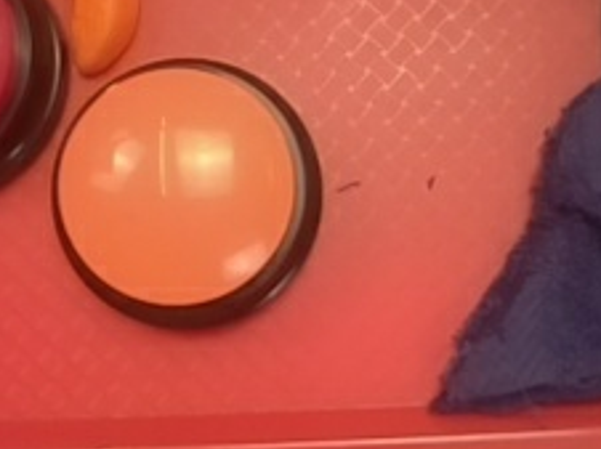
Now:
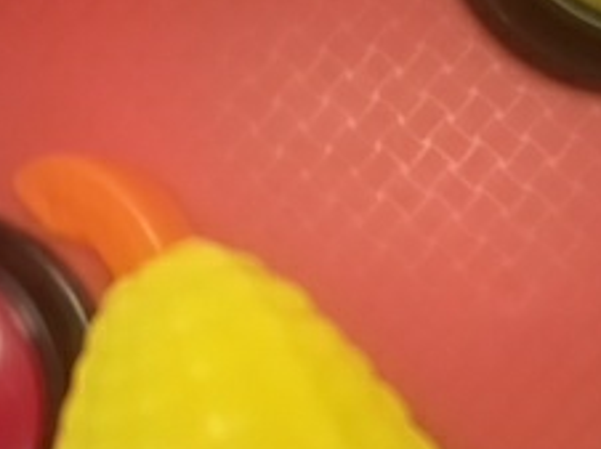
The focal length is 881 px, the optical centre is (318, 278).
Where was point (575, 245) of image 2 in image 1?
out of view
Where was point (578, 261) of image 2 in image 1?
out of view
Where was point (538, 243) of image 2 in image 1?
out of view
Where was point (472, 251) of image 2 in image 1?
out of view
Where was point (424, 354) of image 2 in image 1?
[287, 51]
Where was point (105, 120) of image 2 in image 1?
out of view
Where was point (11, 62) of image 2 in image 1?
out of view
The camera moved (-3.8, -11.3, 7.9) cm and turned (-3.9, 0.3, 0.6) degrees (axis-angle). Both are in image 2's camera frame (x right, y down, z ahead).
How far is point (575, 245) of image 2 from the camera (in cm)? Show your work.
Same point in image 1: out of view, so can't triangulate
Depth by eye ~ 20.8 cm
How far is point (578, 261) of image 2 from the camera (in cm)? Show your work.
Same point in image 1: out of view, so can't triangulate
Depth by eye ~ 20.8 cm
